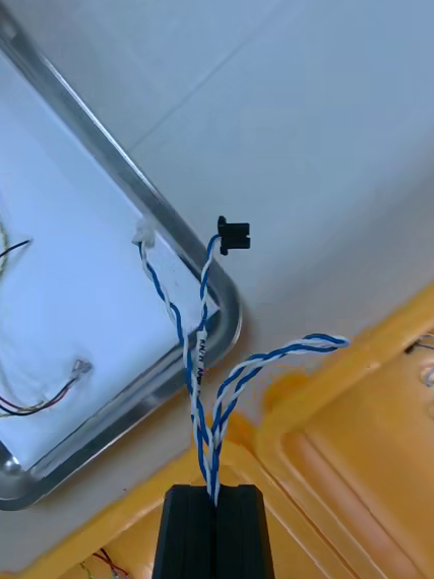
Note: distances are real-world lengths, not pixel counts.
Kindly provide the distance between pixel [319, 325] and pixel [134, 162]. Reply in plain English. 7.0 inches or so.
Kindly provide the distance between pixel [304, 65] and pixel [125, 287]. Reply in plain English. 7.8 inches or so.
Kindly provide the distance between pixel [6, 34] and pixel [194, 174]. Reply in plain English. 6.4 inches or so.
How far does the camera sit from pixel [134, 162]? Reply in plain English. I'd say 11.3 inches.
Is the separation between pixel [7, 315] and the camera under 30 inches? Yes.
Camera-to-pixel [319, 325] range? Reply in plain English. Roughly 11.5 inches from the viewpoint.
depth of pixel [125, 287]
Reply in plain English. About 11.6 inches.
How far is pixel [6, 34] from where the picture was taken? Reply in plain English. I'd say 11.1 inches.
